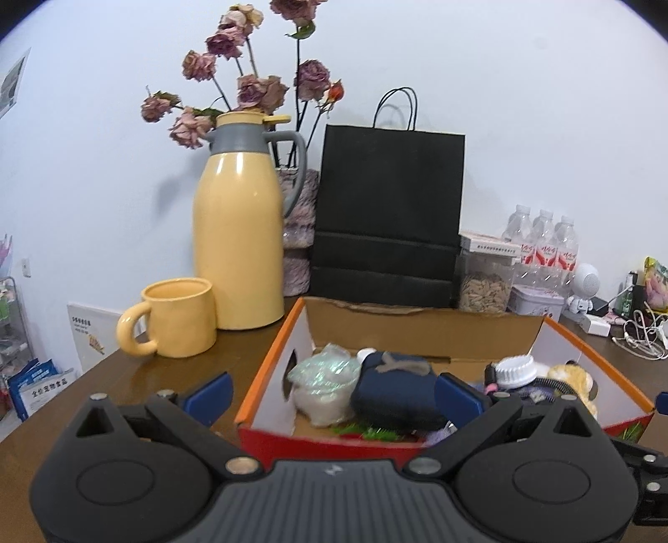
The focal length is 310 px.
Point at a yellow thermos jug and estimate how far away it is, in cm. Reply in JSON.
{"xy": [242, 234], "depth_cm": 39.2}
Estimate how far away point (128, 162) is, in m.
0.660
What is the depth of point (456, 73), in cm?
49.1
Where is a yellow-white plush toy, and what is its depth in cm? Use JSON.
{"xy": [572, 376], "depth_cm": 22.4}
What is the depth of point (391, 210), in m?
0.509
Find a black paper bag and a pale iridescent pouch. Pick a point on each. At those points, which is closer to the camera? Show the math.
Black paper bag: at (388, 217), depth ≈ 51.4 cm
Pale iridescent pouch: at (325, 384), depth ≈ 23.4 cm
Depths: 23.4 < 51.4
Closer to the camera: pale iridescent pouch
